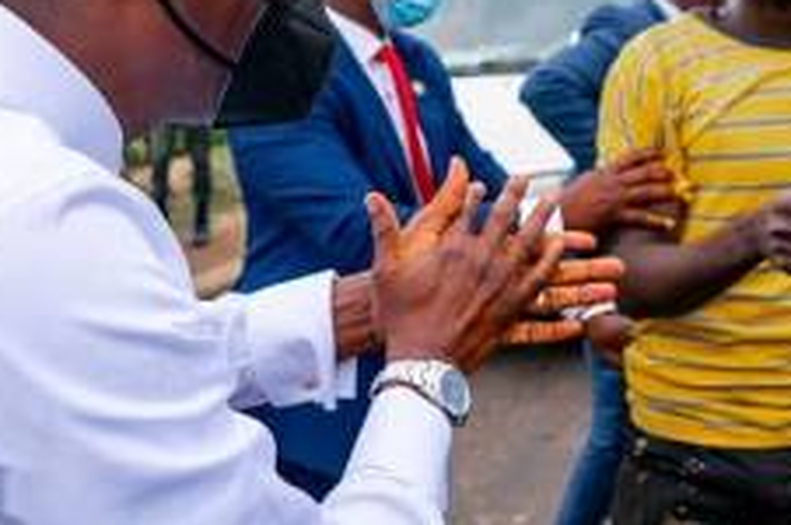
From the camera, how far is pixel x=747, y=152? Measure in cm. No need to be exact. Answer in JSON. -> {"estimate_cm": 125}
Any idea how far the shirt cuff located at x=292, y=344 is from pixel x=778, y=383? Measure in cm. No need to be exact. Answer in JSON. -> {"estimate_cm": 53}
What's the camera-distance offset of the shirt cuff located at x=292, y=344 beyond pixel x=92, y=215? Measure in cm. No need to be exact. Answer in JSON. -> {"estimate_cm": 36}
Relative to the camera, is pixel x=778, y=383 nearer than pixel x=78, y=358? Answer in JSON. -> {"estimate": false}
